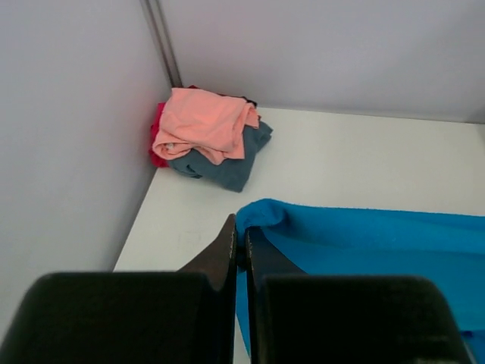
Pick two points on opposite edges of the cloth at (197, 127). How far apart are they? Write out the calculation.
True size ≈ 16.3 cm
Edge pixels: (161, 119), (242, 137)
Size in the image = √((242 − 161)² + (137 − 119)²) = 83 px
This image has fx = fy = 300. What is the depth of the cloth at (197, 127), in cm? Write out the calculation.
Depth = focal length × true size ÷ size in the image = 300 × 16.3 ÷ 83 = 58.9 cm
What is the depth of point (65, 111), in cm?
43.5
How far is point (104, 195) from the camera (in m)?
0.549
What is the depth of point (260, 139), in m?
0.685
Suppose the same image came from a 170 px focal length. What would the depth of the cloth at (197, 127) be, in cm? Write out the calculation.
Depth = focal length × true size ÷ size in the image = 170 × 16.3 ÷ 83 = 33.4 cm
